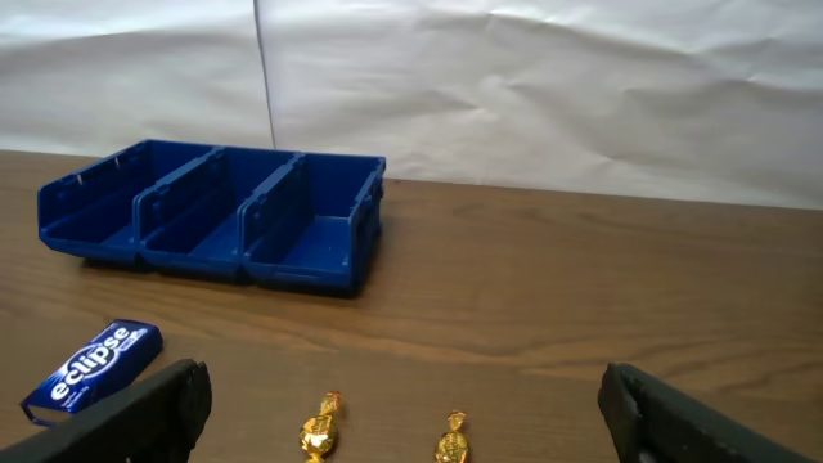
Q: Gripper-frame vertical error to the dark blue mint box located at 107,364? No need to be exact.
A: 135 mm down
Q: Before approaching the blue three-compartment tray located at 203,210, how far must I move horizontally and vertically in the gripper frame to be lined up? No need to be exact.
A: 230 mm left, then 119 mm down
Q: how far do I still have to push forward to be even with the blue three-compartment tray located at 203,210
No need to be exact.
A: 338 mm
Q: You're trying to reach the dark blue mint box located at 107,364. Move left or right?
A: left
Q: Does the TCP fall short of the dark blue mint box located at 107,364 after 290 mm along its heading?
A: no
